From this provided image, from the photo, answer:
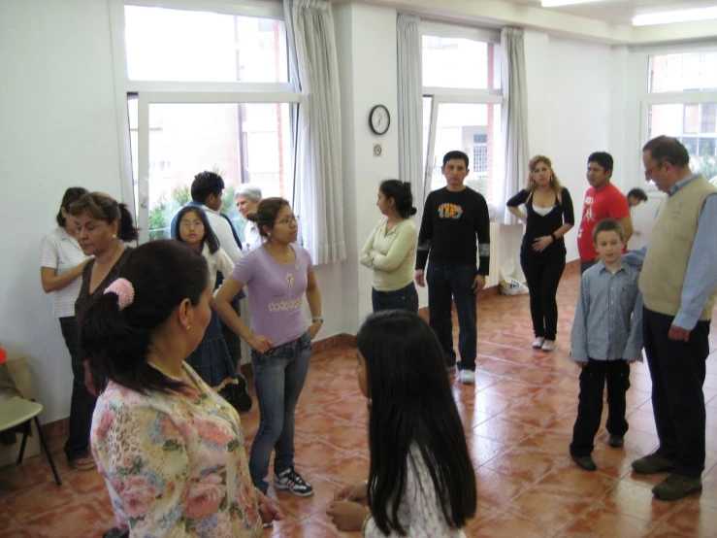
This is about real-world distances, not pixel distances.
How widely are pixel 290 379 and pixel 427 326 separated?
1.60 metres

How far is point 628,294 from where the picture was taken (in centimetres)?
332

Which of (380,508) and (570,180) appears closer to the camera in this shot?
(380,508)

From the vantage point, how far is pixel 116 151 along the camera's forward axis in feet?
14.0

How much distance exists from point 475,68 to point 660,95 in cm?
323

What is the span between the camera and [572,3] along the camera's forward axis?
21.9ft

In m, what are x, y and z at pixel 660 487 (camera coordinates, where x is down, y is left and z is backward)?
(0.99, -1.36, -3.18)

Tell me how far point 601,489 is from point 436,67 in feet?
14.5

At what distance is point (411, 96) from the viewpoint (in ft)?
19.6

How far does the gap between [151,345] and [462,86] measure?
5.96m

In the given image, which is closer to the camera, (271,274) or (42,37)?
(271,274)

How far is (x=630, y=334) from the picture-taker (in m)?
3.29

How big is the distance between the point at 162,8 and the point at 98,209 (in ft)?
6.81

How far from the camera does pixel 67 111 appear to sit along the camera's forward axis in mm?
4035

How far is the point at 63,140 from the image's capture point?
4.03 metres

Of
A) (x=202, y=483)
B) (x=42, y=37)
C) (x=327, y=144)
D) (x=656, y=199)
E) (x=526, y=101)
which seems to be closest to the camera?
(x=202, y=483)

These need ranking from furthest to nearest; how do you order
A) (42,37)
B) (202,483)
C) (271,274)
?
(42,37), (271,274), (202,483)

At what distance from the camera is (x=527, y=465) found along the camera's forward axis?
11.7 feet

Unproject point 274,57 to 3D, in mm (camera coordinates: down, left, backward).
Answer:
(-1555, 622, -5203)

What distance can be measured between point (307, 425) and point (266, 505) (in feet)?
7.94

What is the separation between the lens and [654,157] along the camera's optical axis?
3.09 m

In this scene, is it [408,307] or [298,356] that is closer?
[298,356]

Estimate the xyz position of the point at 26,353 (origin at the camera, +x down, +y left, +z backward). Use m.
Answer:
(0.48, 1.87, -3.98)
